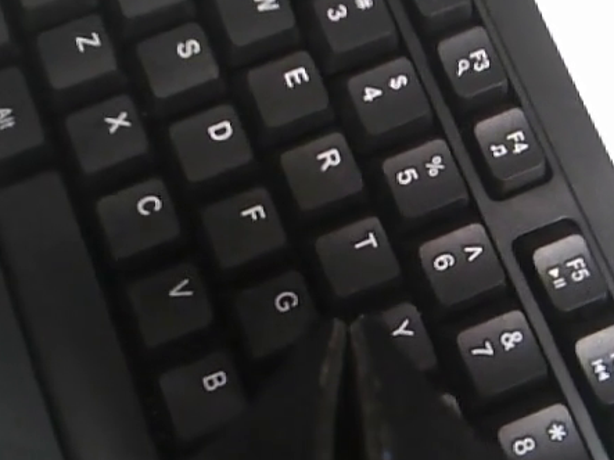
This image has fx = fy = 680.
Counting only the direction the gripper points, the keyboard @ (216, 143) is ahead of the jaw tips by 32 mm.
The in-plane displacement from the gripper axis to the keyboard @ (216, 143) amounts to 25 mm to the left and 39 mm up.
